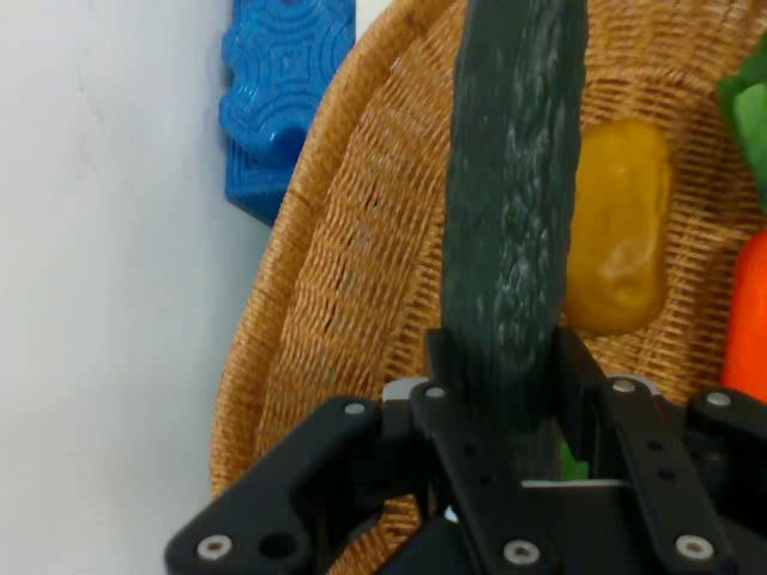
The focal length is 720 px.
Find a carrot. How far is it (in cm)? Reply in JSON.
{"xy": [749, 316], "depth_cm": 29.4}
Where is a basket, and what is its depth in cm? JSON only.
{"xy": [349, 301], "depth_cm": 37.0}
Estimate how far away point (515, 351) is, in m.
0.175
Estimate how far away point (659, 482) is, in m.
0.110
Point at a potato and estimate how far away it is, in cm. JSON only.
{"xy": [617, 229], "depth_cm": 30.5}
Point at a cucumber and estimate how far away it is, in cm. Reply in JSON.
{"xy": [515, 216], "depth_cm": 17.1}
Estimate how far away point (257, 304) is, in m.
0.329
